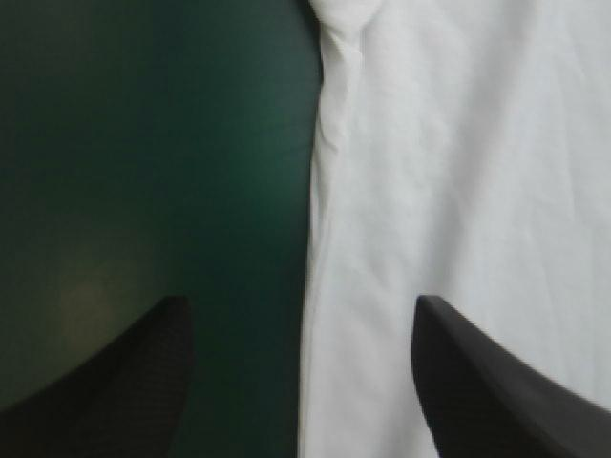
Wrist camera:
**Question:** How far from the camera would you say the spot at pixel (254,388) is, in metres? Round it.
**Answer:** roughly 0.20 metres

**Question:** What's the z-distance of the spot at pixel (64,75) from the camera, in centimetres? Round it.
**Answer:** roughly 21 centimetres

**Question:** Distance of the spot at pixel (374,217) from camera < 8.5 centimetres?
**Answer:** no

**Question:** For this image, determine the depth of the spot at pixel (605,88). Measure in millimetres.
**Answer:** roughly 214 millimetres

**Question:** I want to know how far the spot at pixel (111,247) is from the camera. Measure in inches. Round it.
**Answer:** roughly 8 inches

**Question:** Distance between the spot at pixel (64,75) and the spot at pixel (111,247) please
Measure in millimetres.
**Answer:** roughly 77 millimetres

